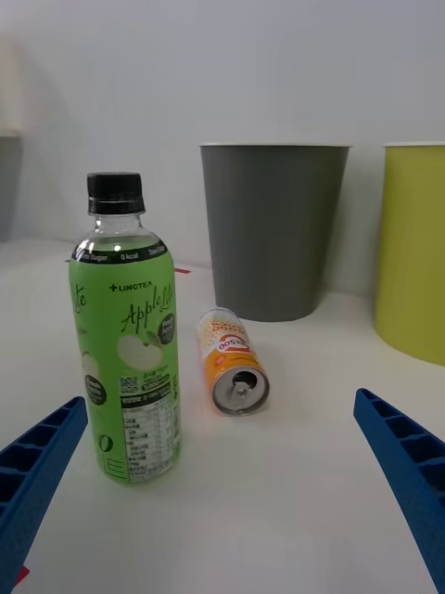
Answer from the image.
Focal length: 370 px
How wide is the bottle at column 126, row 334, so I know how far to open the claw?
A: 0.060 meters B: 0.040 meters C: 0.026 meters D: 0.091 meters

A

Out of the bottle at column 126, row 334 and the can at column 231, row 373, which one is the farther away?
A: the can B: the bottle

A

